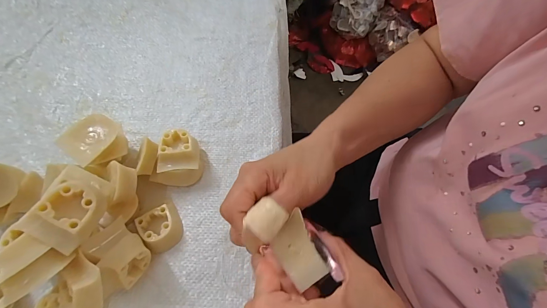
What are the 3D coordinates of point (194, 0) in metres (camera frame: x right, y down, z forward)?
(-0.110, -0.215, 0.396)

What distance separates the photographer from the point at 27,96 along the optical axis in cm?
33.0

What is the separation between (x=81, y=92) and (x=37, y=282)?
22.7cm

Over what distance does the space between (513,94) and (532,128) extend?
2.8 centimetres

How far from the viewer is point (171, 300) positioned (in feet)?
0.797

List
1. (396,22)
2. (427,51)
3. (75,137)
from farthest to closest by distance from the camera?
1. (396,22)
2. (427,51)
3. (75,137)

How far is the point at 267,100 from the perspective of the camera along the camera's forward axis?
329 mm

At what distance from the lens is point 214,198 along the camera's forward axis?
27.9 cm

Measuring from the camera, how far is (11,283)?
7.03 inches

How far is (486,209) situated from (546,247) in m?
0.038

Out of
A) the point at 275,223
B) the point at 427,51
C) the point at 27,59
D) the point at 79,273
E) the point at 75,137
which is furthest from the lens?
the point at 27,59

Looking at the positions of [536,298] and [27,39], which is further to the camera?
[27,39]

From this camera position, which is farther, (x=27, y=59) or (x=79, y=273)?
(x=27, y=59)

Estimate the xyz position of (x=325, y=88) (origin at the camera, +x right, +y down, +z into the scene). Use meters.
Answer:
(0.223, -0.279, 1.204)

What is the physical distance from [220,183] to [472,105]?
0.229 meters

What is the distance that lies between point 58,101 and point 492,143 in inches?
16.82

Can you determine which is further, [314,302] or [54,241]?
[54,241]

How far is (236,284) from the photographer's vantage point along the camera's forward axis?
247 mm

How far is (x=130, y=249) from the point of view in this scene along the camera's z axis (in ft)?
0.758

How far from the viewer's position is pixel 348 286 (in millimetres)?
170

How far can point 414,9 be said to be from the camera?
1.057 meters

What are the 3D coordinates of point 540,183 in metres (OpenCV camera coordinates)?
(0.169, 0.019, 0.178)

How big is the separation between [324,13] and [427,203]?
1195mm
